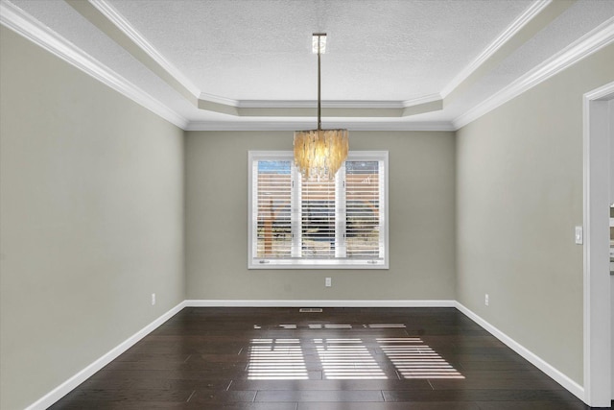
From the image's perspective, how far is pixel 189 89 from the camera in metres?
4.62

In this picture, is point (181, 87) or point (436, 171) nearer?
point (181, 87)

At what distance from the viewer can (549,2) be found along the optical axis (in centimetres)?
262

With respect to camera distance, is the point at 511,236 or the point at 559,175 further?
the point at 511,236

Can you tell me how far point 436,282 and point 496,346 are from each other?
66.6 inches

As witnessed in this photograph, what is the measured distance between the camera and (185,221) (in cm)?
578

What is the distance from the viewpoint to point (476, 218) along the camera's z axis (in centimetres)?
501

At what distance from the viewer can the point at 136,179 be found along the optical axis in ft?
13.9

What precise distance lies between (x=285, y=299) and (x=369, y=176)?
2.18 meters

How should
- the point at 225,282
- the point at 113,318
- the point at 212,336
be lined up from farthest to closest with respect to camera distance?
1. the point at 225,282
2. the point at 212,336
3. the point at 113,318

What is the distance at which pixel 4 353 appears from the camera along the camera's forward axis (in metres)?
2.43

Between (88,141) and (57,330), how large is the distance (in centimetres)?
151

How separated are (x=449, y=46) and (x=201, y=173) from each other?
3.73 metres

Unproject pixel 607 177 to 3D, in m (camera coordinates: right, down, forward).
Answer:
(2.19, -0.20, 2.90)

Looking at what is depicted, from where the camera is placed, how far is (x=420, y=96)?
5.04m

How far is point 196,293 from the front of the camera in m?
5.78

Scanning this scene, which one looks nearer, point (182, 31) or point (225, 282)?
point (182, 31)

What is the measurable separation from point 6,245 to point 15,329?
546 mm

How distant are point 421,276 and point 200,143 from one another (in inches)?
148

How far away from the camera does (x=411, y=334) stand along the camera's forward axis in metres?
4.49

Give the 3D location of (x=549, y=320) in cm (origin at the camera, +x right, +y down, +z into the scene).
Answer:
(205, 98, 338)

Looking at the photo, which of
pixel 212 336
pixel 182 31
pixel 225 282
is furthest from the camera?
pixel 225 282

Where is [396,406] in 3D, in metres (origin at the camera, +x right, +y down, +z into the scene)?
(0.65, 1.47, 2.90)
